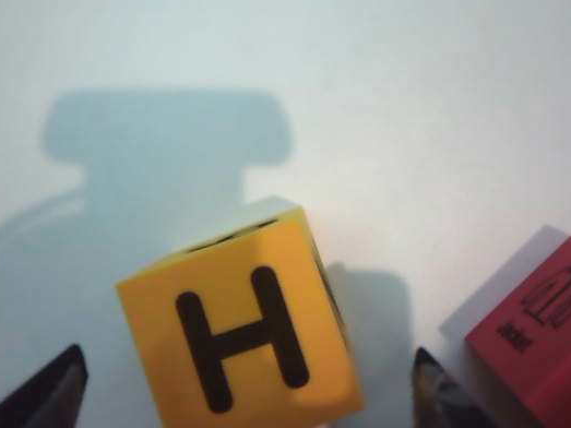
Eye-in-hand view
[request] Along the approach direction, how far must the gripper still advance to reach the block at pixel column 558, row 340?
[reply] 1.1 inches.
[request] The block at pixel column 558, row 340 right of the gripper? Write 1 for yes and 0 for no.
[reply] 1
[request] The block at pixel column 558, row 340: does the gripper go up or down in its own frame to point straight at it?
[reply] Down.
